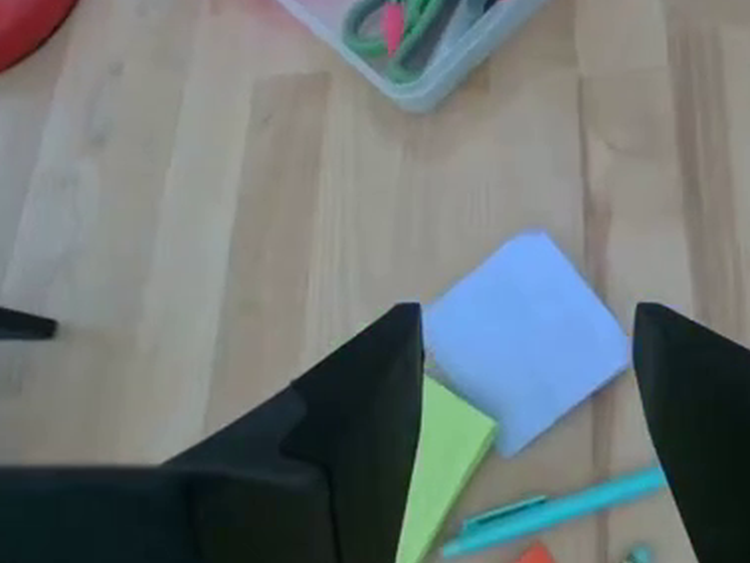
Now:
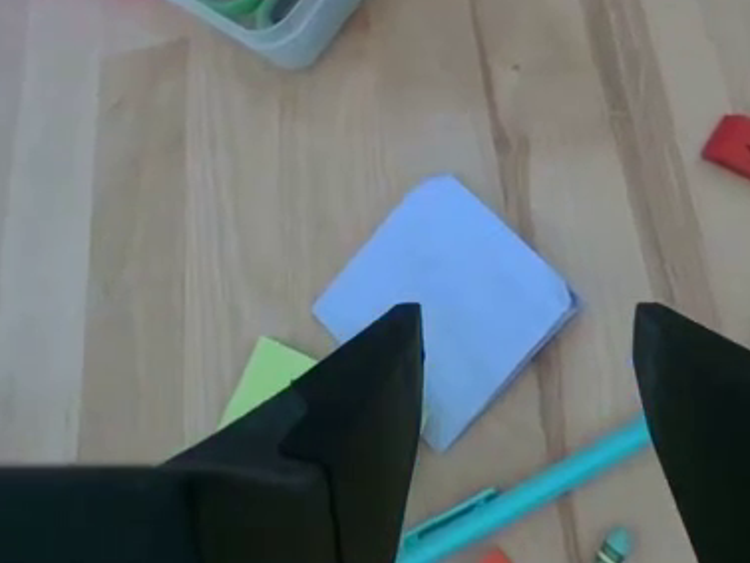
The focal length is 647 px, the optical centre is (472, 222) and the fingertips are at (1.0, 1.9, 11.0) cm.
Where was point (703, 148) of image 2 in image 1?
out of view
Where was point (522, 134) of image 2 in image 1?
[607, 205]
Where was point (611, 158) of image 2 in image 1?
[680, 239]
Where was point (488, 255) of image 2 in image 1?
[567, 307]
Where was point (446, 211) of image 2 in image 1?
[536, 263]
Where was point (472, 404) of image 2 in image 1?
[539, 423]
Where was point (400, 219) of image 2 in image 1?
[497, 264]
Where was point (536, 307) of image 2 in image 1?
[598, 354]
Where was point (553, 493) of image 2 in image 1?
[593, 507]
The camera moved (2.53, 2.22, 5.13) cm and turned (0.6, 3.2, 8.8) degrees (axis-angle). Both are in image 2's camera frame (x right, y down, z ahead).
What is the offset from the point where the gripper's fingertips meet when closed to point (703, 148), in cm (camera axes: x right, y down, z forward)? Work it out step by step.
Match in image 1: out of view, so can't triangulate
Depth ≈ 24.5 cm
Right of the camera = (x − centre x) × depth ÷ focal length = (703 − 472) × 24.5 ÷ 647 = 8.7 cm
Down from the camera = (y − centre y) × depth ÷ focal length = (148 − 222) × 24.5 ÷ 647 = -2.8 cm
From the fingertips = (right, down, depth) − fingertips = (8.7, -2.8, 24.5) − (1.0, 1.9, 11.0) = (7.7, -4.7, 13.5) cm
Between the fingers? no
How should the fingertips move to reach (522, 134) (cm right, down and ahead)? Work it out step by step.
Match in image 1: (607, 205)
Lens distortion: small
Corrected for the turn = (607, 205) rotated by (-0.6, -3.2, -8.8) degrees = (566, 194)
Disparity in y = 194 − 134 = 60 px
Pixels from centre = 194 − 222 = -28 px
Depth = (focal length × move down − pixels from centre × move ahead) ÷ disparity = (647 × 2.22 − (-28) × 5.13) ÷ 60 = (1436.34 − (-143.64)) ÷ 60 = 1579.98 ÷ 60 = 26.3 cm
Right of the camera = (x − centre x) × depth ÷ focal length = (522 − 472) × 26.3 ÷ 647 = 2.0 cm
Down from the camera = (y − centre y) × depth ÷ focal length = (134 − 222) × 26.3 ÷ 647 = -3.6 cm
From the fingertips = (right, down, depth) − fingertips = (2.0, -3.6, 26.3) − (1.0, 1.9, 11.0) = (1.0, -5.5, 15.3) cm
Between the fingers? no
